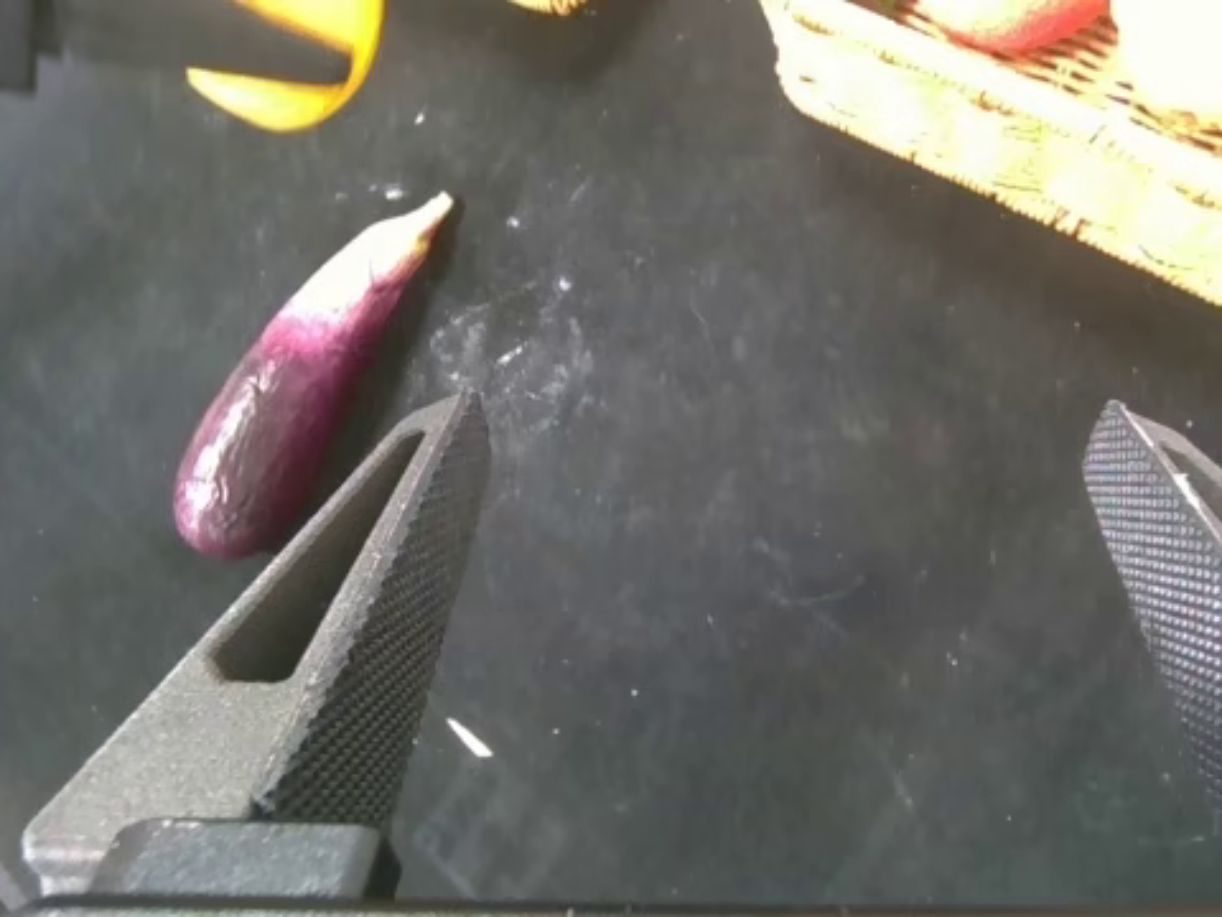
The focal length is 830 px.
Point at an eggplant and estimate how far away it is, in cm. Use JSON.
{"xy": [301, 383], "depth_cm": 32.5}
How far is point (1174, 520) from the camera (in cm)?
10.7
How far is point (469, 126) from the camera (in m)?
0.358
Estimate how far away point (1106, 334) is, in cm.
26.6
